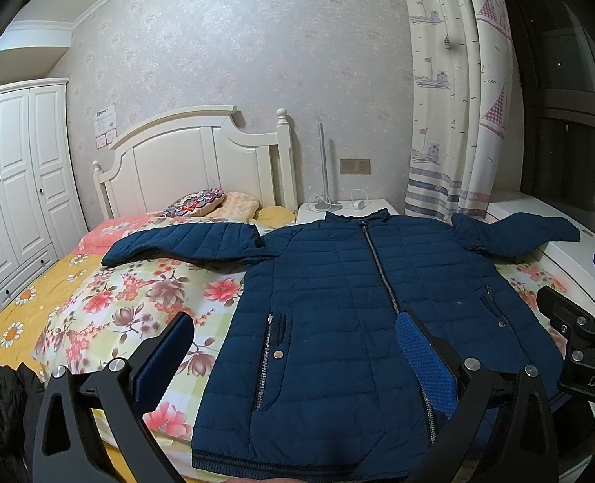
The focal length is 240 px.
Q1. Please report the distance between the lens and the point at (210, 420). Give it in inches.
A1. 7.9 in

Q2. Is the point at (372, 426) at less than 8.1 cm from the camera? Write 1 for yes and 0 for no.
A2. 0

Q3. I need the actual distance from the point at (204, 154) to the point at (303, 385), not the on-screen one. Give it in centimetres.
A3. 138.3 cm

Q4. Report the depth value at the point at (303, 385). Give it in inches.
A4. 9.8 in

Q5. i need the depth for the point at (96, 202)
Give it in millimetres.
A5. 1509 mm

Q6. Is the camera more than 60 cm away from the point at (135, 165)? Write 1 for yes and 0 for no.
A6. 1

